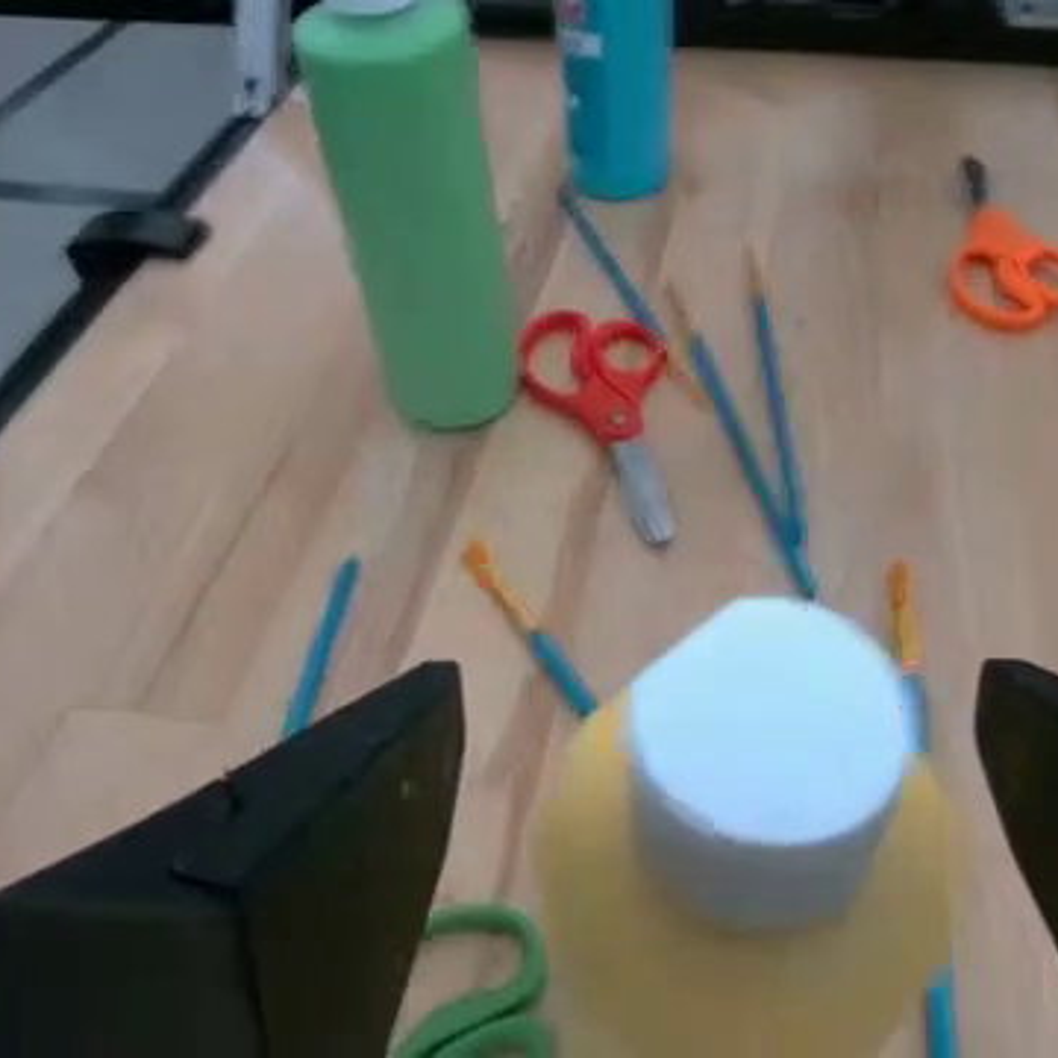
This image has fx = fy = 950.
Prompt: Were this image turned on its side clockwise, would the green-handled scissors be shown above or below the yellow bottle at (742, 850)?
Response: above

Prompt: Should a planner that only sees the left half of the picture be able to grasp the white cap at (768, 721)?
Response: no

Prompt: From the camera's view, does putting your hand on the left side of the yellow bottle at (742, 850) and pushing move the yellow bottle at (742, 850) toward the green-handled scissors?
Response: no

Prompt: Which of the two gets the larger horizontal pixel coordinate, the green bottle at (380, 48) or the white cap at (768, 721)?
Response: the white cap

